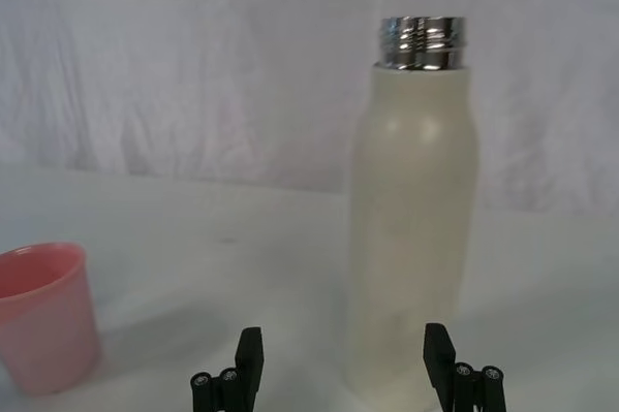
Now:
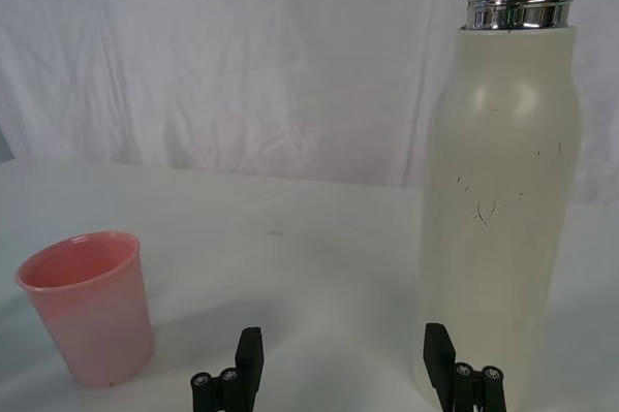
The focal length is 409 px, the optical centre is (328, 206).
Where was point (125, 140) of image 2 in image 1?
[80, 146]
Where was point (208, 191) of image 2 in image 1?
[164, 198]
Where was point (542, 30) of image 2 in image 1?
[439, 72]
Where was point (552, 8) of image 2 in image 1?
[447, 54]
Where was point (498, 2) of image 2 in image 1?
[404, 46]
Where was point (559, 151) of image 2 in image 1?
[456, 175]
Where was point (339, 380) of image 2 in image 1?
[278, 381]
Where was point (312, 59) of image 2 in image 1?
[268, 71]
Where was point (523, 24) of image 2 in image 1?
[424, 65]
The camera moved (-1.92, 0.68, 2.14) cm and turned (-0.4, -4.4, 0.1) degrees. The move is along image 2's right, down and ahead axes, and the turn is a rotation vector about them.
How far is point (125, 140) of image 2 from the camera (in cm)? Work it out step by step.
In image 1: (80, 146)
Lens distortion: small
With the camera's turn undone = (80, 146) rotated by (0.4, 4.4, -0.1) degrees = (121, 146)
Shift in y = 146 − 140 = 6 px, too small to triangulate
Depth ≈ 76.2 cm
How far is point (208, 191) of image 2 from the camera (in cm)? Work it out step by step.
In image 1: (164, 198)
Lens distortion: small
With the camera's turn undone = (164, 198) rotated by (0.4, 4.4, -0.1) degrees = (199, 196)
Shift in x = 199 − 208 = -9 px, too small to triangulate
Depth ≈ 57.1 cm
